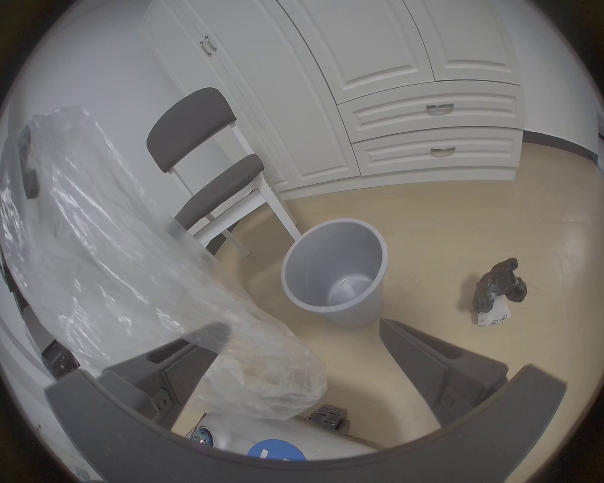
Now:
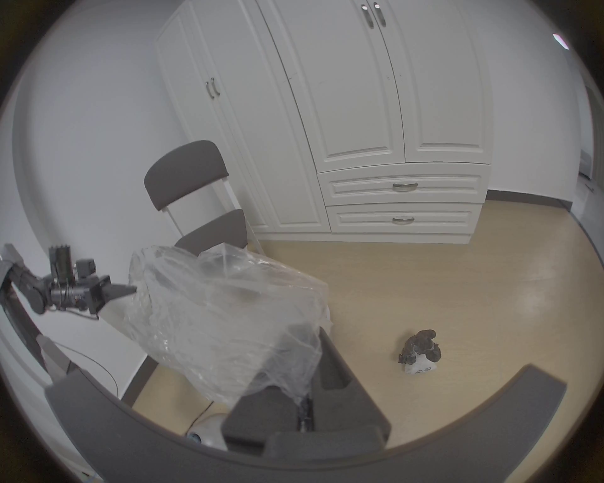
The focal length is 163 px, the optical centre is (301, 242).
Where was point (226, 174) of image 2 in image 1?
[233, 119]
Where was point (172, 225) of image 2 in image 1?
[181, 186]
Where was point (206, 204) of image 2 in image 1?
[219, 173]
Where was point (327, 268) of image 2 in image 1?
[362, 214]
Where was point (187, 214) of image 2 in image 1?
[200, 185]
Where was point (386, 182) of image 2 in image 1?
[418, 105]
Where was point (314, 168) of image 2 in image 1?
[333, 100]
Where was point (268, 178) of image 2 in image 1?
[282, 123]
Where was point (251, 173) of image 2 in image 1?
[262, 122]
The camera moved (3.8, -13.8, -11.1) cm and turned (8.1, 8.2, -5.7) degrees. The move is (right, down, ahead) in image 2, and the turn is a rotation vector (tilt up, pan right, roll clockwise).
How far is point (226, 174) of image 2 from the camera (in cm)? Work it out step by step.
Match in image 1: (233, 119)
Lens distortion: too large to triangulate
Depth ≈ 65.8 cm
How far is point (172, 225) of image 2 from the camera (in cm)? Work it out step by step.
Match in image 1: (181, 186)
Lens distortion: too large to triangulate
Depth ≈ 66.1 cm
